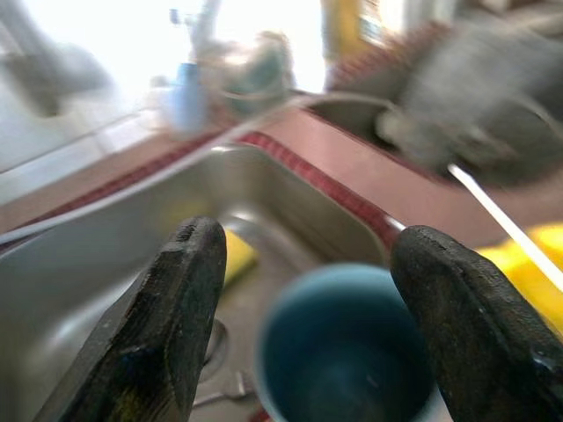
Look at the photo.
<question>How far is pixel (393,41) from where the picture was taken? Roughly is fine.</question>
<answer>Pixel (393,41) sits about 59 cm away.</answer>
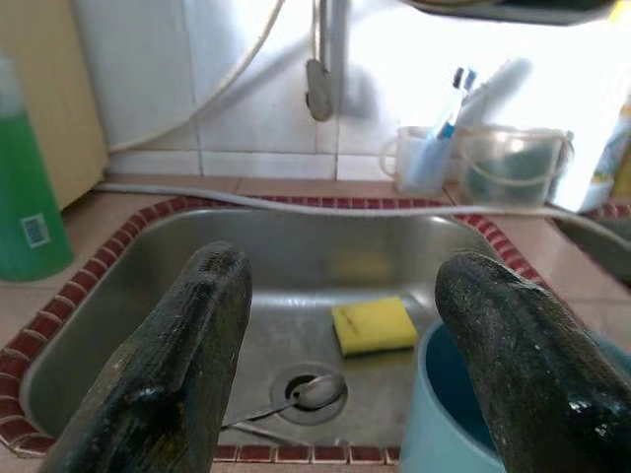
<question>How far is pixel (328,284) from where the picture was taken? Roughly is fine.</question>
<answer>Pixel (328,284) sits about 54 cm away.</answer>
